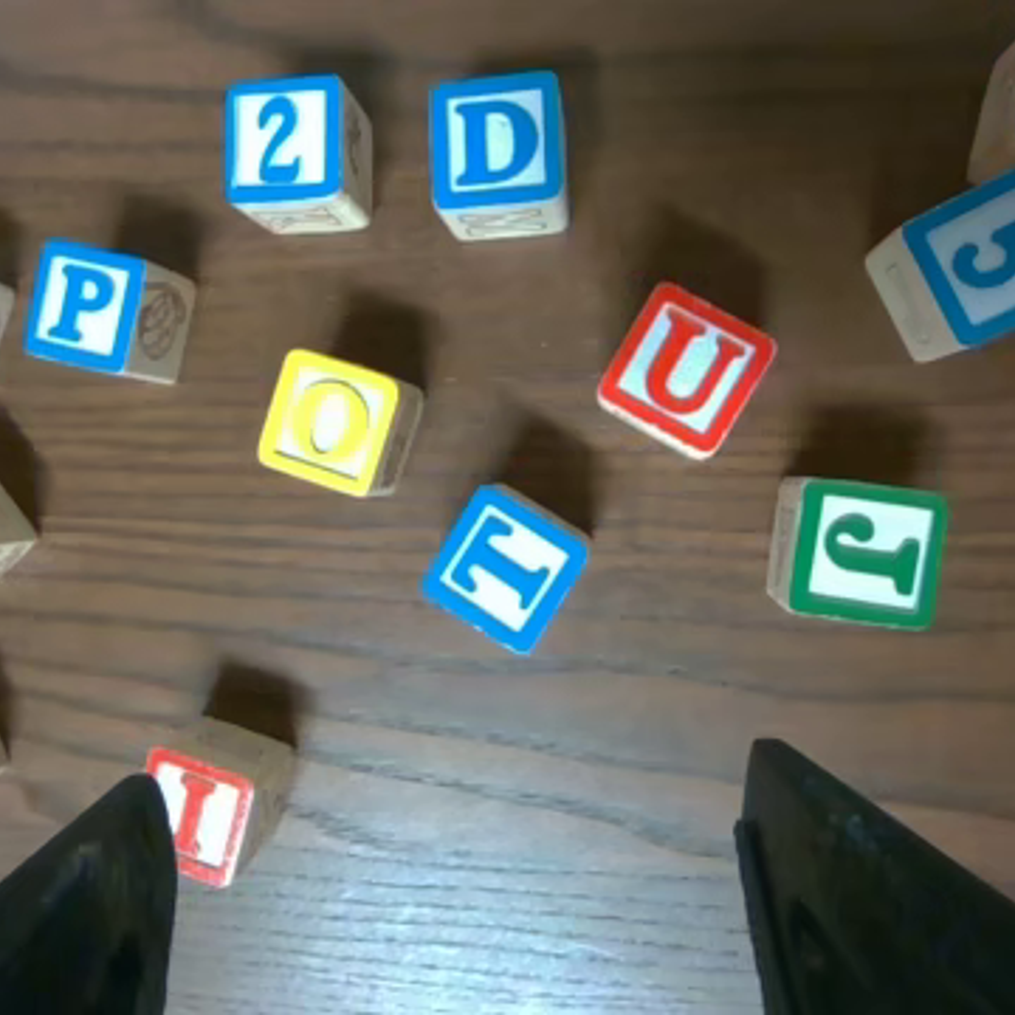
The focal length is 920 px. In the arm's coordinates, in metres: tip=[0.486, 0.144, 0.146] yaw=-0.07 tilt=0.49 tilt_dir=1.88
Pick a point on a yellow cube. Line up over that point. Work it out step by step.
Yellow cube: pixel (342, 421)
Going straight down, the gripper lands at: (545, 649)
Offset right in the picture ≈ -0.046 m
Offset up in the picture ≈ 0.057 m
Picture right, in the arm's axes = (cos(yaw), sin(yaw)) = (cos(-0.07), sin(-0.07)) = (0.998, -0.070)
Picture up, in the arm's axes = (-sin(yaw), cos(yaw)) = (0.070, 0.998)
Move = offset right × picture right + offset up × picture up = -0.046 × (0.998, -0.070) + 0.057 × (0.070, 0.998) = (-0.042, 0.060) m
Target = tip + move = (0.486, 0.144) + (-0.042, 0.060) = (0.444, 0.204) m
Length of the move = √((-0.042)² + 0.060²) = 0.073 m
Lined up before moving (within 0.02 m)? 0.073 ≥ 0.02, so no
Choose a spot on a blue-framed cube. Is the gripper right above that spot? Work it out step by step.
Blue-framed cube: pixel (511, 559)
Going straight down, the gripper lands at: (545, 649)
Offset right in the picture ≈ -0.005 m
Offset up in the picture ≈ 0.025 m
Picture right, in the arm's axes = (cos(yaw), sin(yaw)) = (cos(-0.07), sin(-0.07)) = (0.998, -0.070)
Picture up, in the arm's axes = (-sin(yaw), cos(yaw)) = (0.070, 0.998)
Move = offset right × picture right + offset up × picture up = -0.005 × (0.998, -0.070) + 0.025 × (0.070, 0.998) = (-0.003, 0.025) m
Target = tip + move = (0.486, 0.144) + (-0.003, 0.025) = (0.483, 0.169) m
Length of the move = √((-0.003)² + 0.025²) = 0.025 m
Lined up (within 0.02 m)? 0.025 ≥ 0.02, so no
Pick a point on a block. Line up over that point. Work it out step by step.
Block: pixel (694, 356)
Going straight down, the gripper lands at: (545, 649)
Offset right in the picture ≈ 0.036 m
Offset up in the picture ≈ 0.071 m
Picture right, in the arm's axes = (cos(yaw), sin(yaw)) = (cos(-0.07), sin(-0.07)) = (0.998, -0.070)
Picture up, in the arm's axes = (-sin(yaw), cos(yaw)) = (0.070, 0.998)
Move = offset right × picture right + offset up × picture up = 0.036 × (0.998, -0.070) + 0.071 × (0.070, 0.998) = (0.041, 0.068) m
Target = tip + move = (0.486, 0.144) + (0.041, 0.068) = (0.527, 0.212) m
Length of the move = √(0.041² + 0.068²) = 0.079 m
Lined up before moving (within 0.02 m)? 0.079 ≥ 0.02, so no
